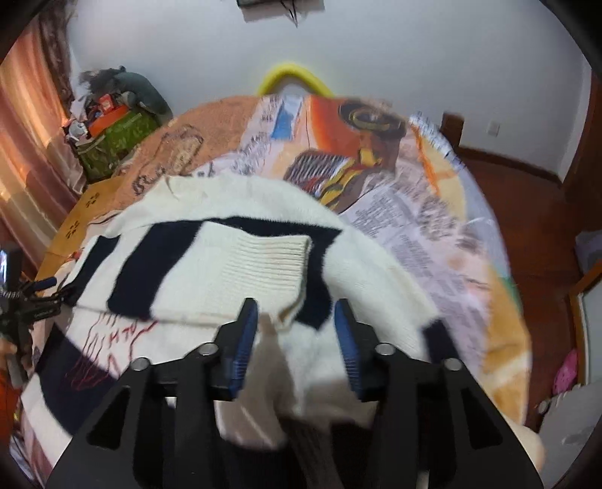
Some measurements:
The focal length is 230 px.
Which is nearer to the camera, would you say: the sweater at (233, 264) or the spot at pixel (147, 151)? the sweater at (233, 264)
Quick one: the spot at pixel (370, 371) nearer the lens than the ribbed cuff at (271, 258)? yes
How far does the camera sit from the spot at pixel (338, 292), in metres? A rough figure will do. 0.14 m
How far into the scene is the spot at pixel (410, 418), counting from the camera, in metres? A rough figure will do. 0.04 m
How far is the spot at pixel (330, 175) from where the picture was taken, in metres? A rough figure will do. 0.22 m
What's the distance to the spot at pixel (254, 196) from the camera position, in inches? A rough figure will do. 9 in
